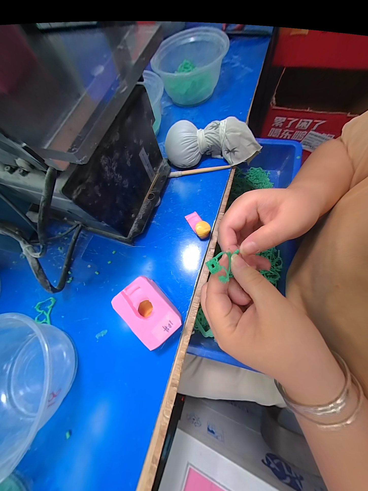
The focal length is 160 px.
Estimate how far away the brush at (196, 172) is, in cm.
25.8
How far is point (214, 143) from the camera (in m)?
0.223
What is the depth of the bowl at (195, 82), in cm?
30.1
